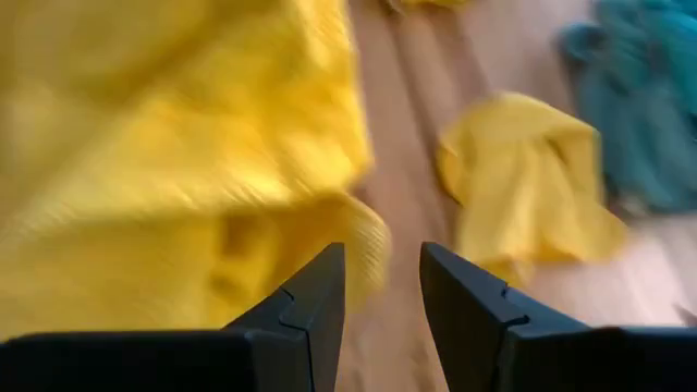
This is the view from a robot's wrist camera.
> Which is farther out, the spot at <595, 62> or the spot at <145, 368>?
That would be the spot at <595, 62>.
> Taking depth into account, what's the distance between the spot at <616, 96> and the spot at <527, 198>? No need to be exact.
My estimate is 158 mm.
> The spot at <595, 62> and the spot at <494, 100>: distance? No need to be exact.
Around 138 mm, point to point.
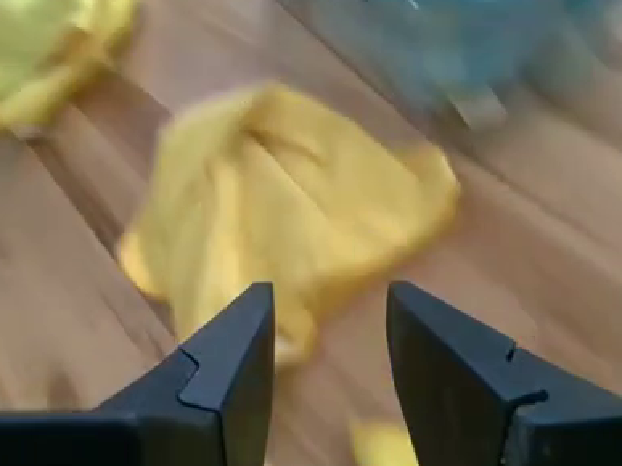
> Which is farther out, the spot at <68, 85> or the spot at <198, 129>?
That would be the spot at <68, 85>.
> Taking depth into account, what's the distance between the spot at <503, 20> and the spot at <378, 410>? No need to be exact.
My estimate is 186 mm.
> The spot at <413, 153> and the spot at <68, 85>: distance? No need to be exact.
Around 256 mm, point to point.
